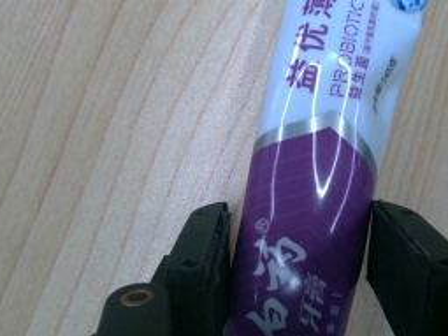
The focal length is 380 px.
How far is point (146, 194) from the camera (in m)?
0.114
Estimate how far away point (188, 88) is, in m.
0.115
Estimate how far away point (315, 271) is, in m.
0.079
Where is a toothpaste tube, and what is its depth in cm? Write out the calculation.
Pixel: (346, 39)
Endpoints: (246, 193), (367, 223)
Apparent size = sqrt((367 - 246)**2 + (223 - 193)**2) = 125 px
Actual size ~ 2.8 cm
Depth = focal length * actual size / apparent size = 380 * 2.8 / 125 = 8.5 cm
